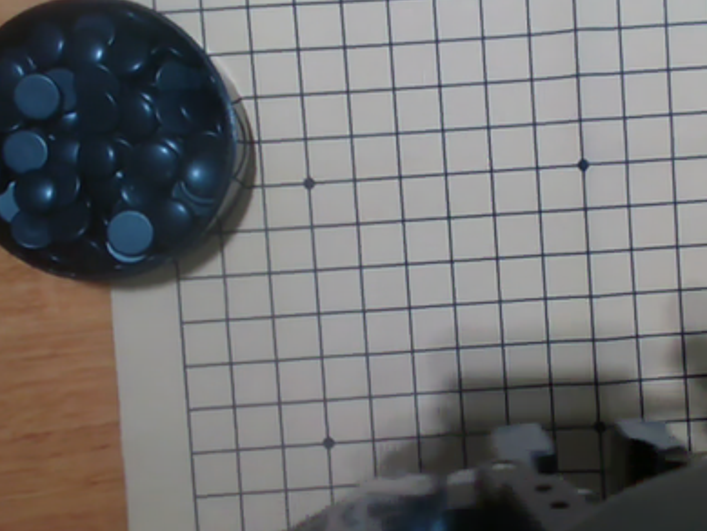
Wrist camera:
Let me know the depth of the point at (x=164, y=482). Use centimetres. 44.4 cm.
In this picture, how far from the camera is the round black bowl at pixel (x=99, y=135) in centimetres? 40.0 cm.
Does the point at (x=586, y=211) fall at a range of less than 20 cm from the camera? No.
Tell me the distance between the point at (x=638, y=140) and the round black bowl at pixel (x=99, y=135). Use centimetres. 26.5 cm.
